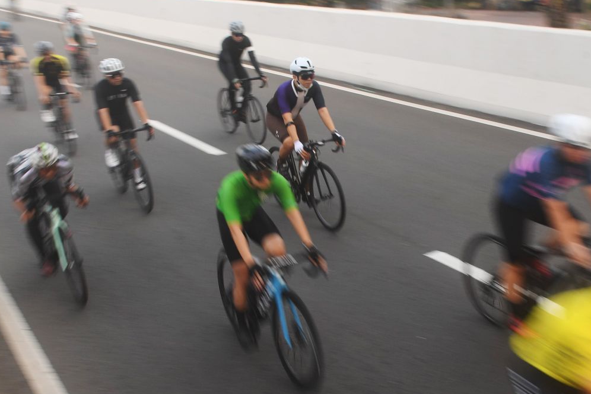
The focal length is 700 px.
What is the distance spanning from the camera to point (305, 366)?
16.2 ft

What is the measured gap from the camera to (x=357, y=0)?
2927 centimetres

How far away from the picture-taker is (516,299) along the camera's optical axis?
5.30 metres

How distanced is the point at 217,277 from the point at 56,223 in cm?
163

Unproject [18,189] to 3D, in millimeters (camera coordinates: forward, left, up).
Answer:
(6627, 2672, 72)

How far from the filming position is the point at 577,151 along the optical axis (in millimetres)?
4523

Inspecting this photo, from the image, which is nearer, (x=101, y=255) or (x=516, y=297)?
(x=516, y=297)

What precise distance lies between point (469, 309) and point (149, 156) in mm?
6853

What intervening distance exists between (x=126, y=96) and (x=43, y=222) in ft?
9.91

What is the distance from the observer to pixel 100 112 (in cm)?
917

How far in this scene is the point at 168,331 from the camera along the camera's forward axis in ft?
19.7

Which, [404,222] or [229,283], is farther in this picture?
[404,222]

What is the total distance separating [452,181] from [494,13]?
54.3 feet

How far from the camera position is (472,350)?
17.7ft

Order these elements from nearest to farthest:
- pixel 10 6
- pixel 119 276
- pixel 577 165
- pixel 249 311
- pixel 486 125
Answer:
pixel 577 165, pixel 249 311, pixel 119 276, pixel 486 125, pixel 10 6

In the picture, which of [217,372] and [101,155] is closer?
[217,372]

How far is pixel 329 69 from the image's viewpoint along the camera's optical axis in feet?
53.3

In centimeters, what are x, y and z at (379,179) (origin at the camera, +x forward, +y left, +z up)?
(961, -115, 24)

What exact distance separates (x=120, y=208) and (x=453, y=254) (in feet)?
14.8

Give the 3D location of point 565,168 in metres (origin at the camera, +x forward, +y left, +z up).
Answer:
(4.66, -1.79, 0.19)

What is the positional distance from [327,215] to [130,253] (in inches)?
90.4

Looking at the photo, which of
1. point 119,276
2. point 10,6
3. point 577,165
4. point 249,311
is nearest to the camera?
point 577,165

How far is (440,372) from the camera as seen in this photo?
16.8 feet
